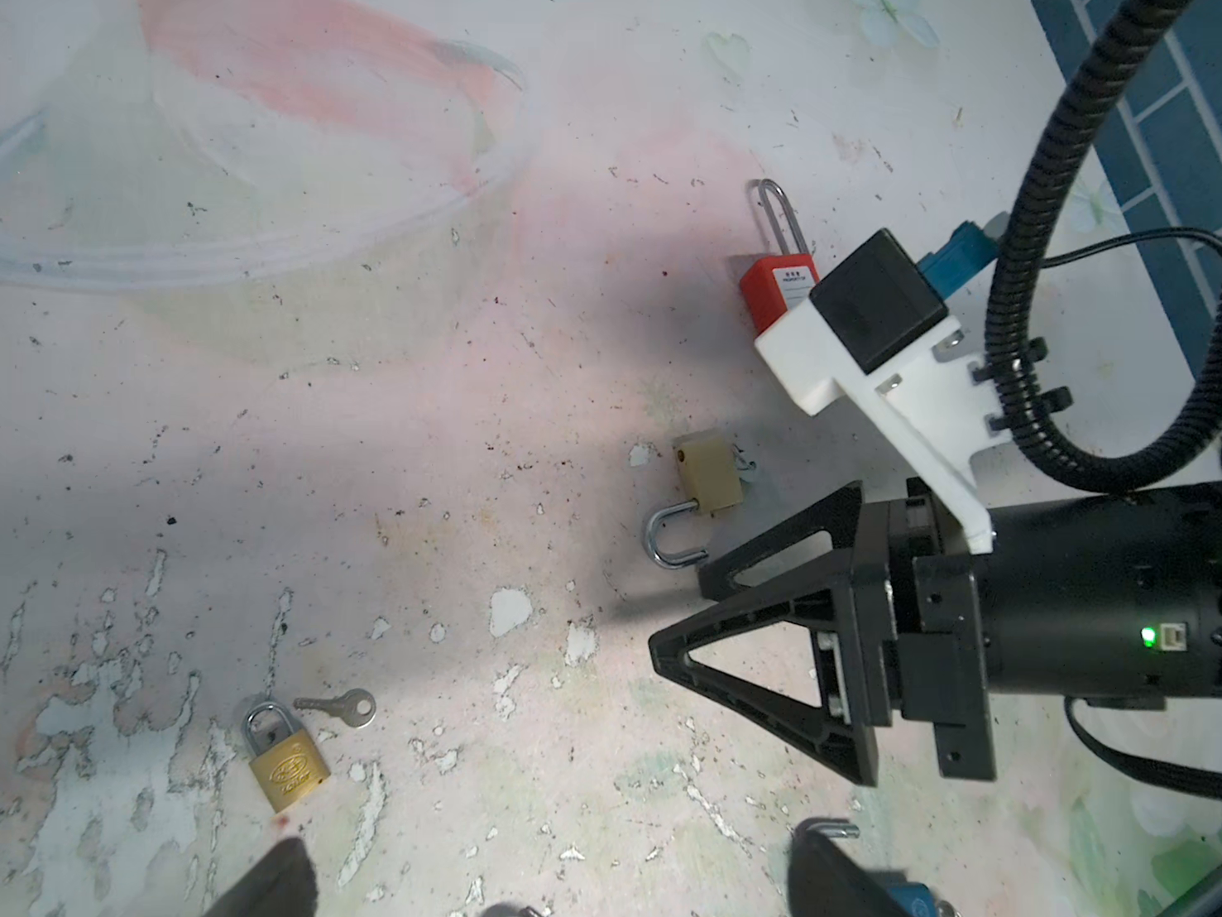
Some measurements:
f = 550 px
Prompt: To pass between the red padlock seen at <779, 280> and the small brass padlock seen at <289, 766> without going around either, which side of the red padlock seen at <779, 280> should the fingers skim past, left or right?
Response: left

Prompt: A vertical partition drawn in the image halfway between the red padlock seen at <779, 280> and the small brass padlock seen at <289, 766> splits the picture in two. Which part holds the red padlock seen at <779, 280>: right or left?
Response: right

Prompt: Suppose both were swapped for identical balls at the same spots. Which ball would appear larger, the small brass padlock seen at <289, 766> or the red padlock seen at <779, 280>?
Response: the small brass padlock

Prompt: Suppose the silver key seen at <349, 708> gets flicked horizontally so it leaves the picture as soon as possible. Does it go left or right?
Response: left

